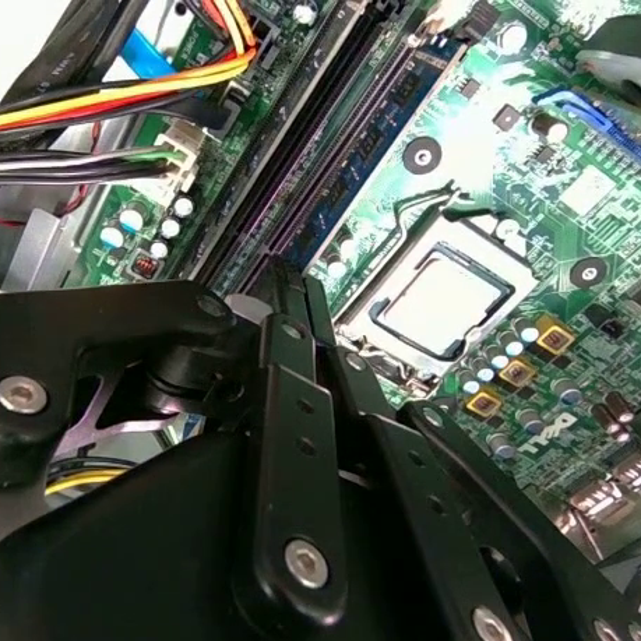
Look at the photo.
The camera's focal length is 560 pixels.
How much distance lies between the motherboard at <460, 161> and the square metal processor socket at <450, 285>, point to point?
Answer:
around 4.2 centimeters
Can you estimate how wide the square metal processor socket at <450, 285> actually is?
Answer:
around 5.4 centimeters
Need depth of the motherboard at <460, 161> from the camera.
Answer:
around 17.5 centimeters
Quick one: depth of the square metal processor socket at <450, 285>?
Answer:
around 19.4 centimeters
